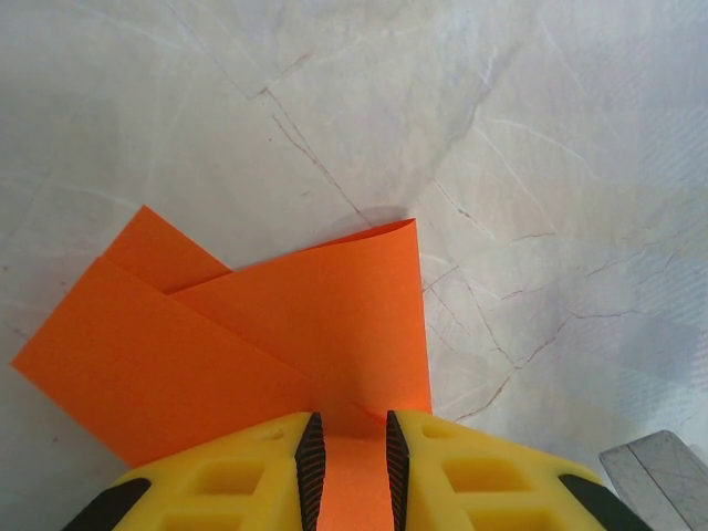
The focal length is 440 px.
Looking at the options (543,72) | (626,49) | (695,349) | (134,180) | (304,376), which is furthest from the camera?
(695,349)

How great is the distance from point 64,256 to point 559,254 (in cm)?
13.9

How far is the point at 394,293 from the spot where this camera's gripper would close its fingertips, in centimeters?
3.1

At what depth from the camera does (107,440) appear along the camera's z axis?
0.225 ft

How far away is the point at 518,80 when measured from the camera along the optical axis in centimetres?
11.6

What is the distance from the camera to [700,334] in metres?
0.27

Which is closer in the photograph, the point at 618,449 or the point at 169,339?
the point at 169,339

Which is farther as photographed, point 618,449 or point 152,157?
point 618,449

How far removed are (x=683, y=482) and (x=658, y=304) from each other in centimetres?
12.2

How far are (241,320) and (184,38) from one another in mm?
47

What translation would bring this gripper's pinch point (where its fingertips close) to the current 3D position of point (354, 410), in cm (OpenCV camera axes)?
(0.1, -0.3, 0.5)

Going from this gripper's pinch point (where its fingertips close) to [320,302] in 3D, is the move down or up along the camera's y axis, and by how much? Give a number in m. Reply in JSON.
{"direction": "up", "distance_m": 0.028}

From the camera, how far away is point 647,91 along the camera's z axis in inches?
6.45

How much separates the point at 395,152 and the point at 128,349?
0.06 metres

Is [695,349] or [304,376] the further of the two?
[695,349]

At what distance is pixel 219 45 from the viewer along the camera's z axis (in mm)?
69

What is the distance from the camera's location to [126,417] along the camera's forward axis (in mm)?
69

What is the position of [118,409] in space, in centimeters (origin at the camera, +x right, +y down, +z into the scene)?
(-3.6, 2.3, 6.8)

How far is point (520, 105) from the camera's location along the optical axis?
0.12 meters

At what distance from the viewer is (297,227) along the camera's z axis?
0.272 ft

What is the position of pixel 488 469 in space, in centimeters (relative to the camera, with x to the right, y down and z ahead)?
(2.2, 3.2, 6.9)

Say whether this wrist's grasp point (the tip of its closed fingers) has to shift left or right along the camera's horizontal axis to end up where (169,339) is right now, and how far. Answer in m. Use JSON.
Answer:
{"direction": "left", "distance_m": 0.030}

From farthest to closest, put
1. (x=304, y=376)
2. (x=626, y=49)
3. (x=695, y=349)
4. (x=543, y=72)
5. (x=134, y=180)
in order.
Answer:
(x=695, y=349)
(x=626, y=49)
(x=543, y=72)
(x=304, y=376)
(x=134, y=180)

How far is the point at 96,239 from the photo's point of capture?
0.06 m

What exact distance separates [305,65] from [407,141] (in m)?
0.03

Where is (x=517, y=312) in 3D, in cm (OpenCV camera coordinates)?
(5.3, 1.4, 13.5)

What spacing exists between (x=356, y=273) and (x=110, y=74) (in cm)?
5.4
